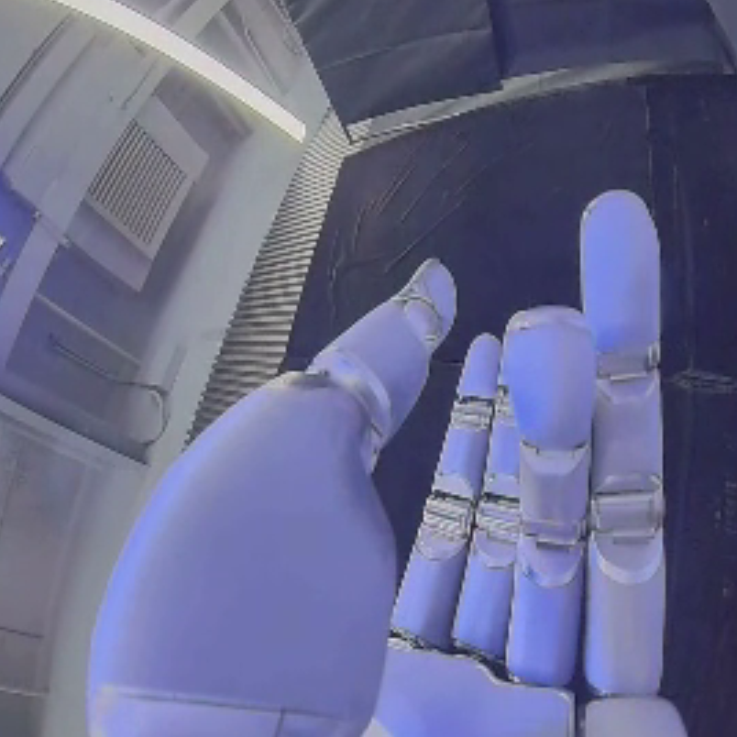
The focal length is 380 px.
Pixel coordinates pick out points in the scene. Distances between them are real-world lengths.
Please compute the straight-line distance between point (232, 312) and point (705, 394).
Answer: About 5.6 feet, straight-line.
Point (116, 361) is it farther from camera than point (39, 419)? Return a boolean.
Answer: true
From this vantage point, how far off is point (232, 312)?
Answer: 5.4 feet or so.
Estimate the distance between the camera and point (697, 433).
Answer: Roughly 1.9 feet.
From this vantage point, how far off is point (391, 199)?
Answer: The camera is 3.9 feet from point (391, 199).
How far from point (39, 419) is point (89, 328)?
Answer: About 1.6 feet apart.
